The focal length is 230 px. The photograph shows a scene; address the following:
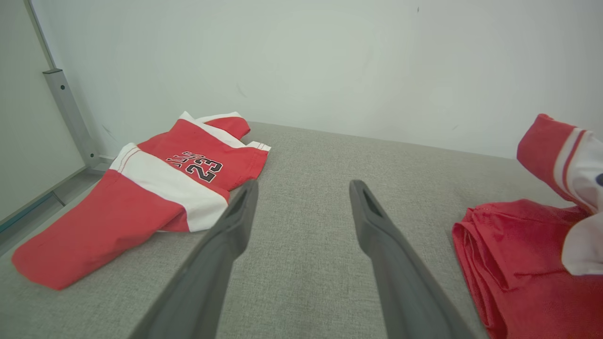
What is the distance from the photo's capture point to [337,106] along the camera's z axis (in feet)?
1.907

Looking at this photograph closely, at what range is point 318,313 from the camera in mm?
168

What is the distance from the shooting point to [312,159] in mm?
336

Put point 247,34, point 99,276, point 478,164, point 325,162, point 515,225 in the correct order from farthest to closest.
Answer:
point 247,34
point 478,164
point 325,162
point 515,225
point 99,276

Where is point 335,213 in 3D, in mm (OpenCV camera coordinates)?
(38, 55, 244)

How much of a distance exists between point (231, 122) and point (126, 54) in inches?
18.51

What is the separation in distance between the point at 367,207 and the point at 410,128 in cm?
57.4

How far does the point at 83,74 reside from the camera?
0.615 m

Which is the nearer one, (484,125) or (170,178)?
(170,178)

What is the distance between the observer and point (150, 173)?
22.8cm

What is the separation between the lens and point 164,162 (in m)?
0.256

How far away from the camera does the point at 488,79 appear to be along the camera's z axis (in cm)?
51.1

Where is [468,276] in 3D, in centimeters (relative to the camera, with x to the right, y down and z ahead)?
(14.6, 9.9, 19.3)

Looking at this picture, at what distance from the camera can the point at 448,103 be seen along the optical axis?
54.7 centimetres

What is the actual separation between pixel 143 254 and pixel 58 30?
29.35 inches

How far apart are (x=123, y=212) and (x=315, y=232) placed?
0.173 m

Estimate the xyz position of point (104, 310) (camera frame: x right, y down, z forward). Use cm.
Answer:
(-14.2, 10.9, 16.1)

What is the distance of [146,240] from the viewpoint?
20.5 cm

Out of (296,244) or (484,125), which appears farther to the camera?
(484,125)

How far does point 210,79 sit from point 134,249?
19.24 inches

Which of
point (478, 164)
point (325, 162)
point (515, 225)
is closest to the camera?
point (515, 225)

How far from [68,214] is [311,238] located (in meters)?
0.228

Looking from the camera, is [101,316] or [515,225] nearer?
[101,316]
